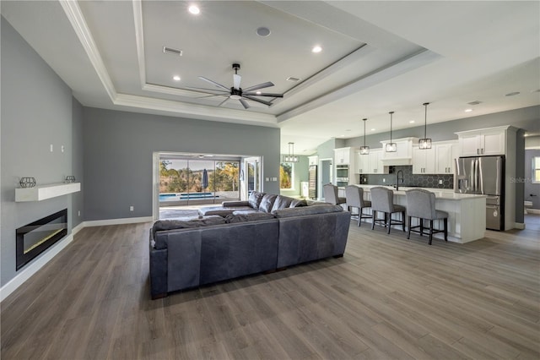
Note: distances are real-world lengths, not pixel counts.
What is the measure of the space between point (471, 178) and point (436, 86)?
3.18 metres

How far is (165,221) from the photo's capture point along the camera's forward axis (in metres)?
2.65

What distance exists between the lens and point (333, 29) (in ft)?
9.18

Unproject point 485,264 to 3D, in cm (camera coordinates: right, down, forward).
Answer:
(319, 124, 354)

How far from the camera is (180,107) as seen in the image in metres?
6.22

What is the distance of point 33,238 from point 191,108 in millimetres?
4286

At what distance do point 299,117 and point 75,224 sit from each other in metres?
5.95

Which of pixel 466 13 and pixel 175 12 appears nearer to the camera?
pixel 466 13

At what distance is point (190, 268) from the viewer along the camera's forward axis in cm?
261

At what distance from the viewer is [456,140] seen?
6.73 metres

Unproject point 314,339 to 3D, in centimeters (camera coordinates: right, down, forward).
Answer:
(36, 128, 192)

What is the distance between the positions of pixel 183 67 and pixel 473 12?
411 centimetres

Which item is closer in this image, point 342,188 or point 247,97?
point 247,97

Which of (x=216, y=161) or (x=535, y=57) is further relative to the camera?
(x=216, y=161)

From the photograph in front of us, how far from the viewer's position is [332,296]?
2596mm

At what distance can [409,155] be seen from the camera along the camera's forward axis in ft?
25.0

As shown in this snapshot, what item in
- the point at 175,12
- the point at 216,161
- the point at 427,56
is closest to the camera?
the point at 175,12

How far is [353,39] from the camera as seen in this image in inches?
133

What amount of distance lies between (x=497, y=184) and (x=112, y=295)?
25.6 ft

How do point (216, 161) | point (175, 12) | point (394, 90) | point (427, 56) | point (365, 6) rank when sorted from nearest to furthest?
1. point (365, 6)
2. point (175, 12)
3. point (427, 56)
4. point (394, 90)
5. point (216, 161)

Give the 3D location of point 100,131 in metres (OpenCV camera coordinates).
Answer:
(-4.23, -1.21, 5.96)

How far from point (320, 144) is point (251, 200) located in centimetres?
612

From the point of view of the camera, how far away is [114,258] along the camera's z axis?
3719 mm
